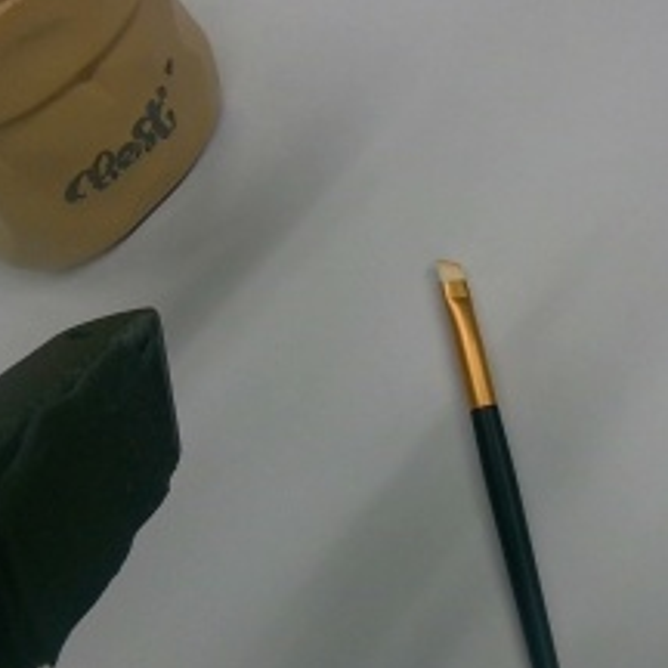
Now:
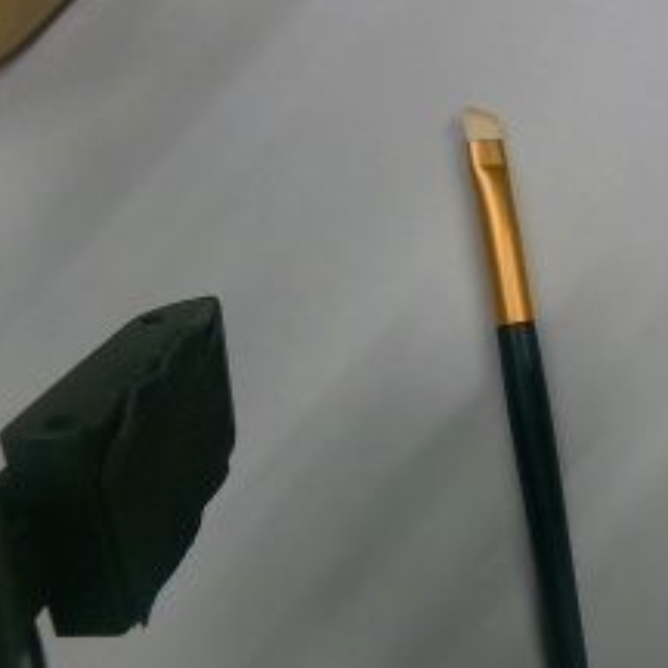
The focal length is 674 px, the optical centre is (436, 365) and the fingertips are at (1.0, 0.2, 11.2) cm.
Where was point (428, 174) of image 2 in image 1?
[416, 306]
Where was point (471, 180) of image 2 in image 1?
[445, 308]
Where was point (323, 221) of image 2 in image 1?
[339, 342]
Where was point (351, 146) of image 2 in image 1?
[358, 290]
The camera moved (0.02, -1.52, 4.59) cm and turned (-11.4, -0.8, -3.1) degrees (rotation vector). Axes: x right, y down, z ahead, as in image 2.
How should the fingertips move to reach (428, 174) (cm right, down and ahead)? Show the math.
Match in image 1: (416, 306)
Lens distortion: small
With the camera's turn undone = (416, 306) rotated by (11.4, 0.8, 3.1) degrees = (432, 166)
Disparity in y = 166 − 174 = -8 px, too small to triangulate
Estimated depth ≈ 13.2 cm
Right of the camera = (x − centre x) × depth / focal length = (428 − 436) × 13.2 / 674 = -0.2 cm
Down from the camera = (y − centre y) × depth / focal length = (174 − 365) × 13.2 / 674 = -3.7 cm
From the fingertips = (right, down, depth) − fingertips = (-0.2, -3.7, 13.2) − (1.0, 0.2, 11.2) = (-1.2, -3.9, 2.0) cm
Between the fingers? no
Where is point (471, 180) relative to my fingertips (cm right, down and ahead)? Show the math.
Match in image 1: (445, 308)
Lens distortion: small
With the camera's turn undone = (445, 308) rotated by (11.4, 0.8, 3.1) degrees = (462, 170)
Disparity in y = 170 − 180 = -10 px
Pixels from centre = 170 − 365 = -195 px
Depth = (focal length × move down − pixels from centre × move ahead) / disparity = (674 × (-1.52) − (-195) × 4.59) / (-10) = (-1024.48 − (-895.05)) / (-10) = -129.43 / (-10) = 12.9 cm
Right of the camera = (x − centre x) × depth / focal length = (471 − 436) × 12.9 / 674 = 0.7 cm
Down from the camera = (y − centre y) × depth / focal length = (180 − 365) × 12.9 / 674 = -3.5 cm
From the fingertips = (right, down, depth) − fingertips = (0.7, -3.5, 12.9) − (1.0, 0.2, 11.2) = (-0.3, -3.7, 1.7) cm
Between the fingers? no
